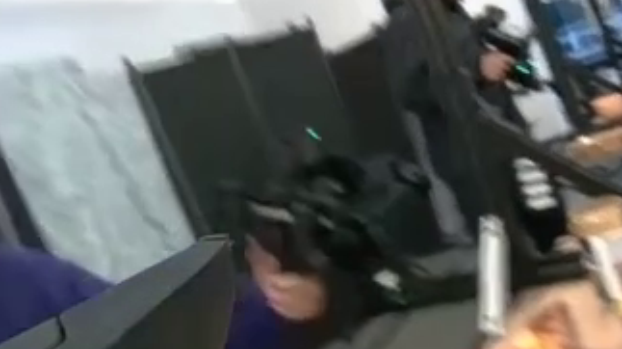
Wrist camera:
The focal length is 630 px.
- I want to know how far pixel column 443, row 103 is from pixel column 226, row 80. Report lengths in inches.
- 98.3 in
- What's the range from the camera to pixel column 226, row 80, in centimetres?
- 319.8 cm
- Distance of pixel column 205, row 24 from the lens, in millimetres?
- 4124 mm
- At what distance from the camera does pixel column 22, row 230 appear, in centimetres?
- 250.4 cm
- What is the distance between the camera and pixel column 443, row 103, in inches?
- 31.4 in
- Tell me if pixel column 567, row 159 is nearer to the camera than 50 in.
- yes
